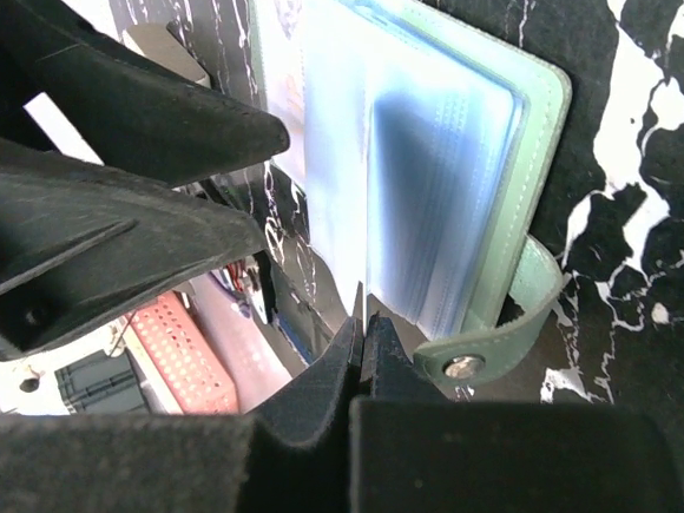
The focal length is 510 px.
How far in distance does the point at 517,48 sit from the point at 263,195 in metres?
0.222

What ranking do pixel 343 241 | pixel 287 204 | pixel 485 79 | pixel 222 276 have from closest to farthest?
pixel 485 79
pixel 343 241
pixel 287 204
pixel 222 276

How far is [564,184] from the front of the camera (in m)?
0.114

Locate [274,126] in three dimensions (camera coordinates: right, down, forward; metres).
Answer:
(-0.025, -0.050, 0.200)

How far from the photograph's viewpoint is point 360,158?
16.5cm

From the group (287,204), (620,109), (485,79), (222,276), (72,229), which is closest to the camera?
(620,109)

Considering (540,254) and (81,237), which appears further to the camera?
(81,237)

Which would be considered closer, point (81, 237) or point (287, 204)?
point (81, 237)

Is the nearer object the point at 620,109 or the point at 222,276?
the point at 620,109

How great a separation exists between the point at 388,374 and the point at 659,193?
6.3cm

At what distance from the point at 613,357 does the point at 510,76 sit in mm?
71

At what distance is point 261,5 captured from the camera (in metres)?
0.221

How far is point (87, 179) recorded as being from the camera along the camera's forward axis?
0.141 metres

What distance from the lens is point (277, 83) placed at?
0.234 m

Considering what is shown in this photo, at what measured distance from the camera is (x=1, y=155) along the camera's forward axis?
0.136m

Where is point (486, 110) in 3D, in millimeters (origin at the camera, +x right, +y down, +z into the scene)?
(34, -34, 117)

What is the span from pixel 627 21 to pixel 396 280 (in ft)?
0.337

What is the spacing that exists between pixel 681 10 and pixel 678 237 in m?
0.041

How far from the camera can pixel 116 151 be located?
211 mm

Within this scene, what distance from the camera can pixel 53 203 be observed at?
14.5 cm

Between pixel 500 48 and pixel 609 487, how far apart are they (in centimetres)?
10.6

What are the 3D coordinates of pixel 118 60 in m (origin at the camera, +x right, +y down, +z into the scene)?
(-0.078, -0.069, 0.189)

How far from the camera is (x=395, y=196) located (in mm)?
156
